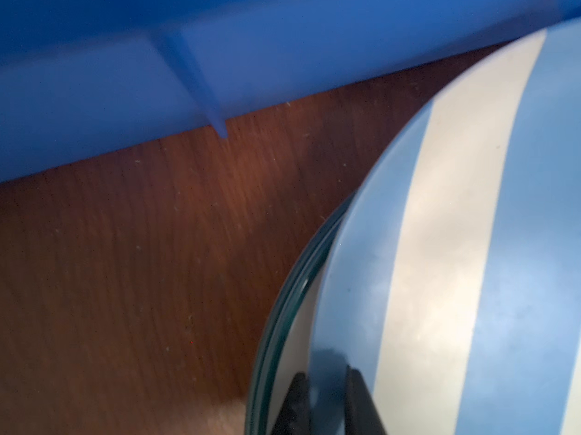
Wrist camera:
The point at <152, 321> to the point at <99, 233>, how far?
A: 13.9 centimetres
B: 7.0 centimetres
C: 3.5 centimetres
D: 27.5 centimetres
C
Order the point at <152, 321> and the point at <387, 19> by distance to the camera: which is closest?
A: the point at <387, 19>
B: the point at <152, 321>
A
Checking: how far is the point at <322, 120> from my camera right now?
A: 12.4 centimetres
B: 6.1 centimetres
A
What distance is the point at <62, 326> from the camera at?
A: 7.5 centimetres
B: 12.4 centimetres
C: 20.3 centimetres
B
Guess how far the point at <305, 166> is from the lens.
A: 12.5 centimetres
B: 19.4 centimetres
A
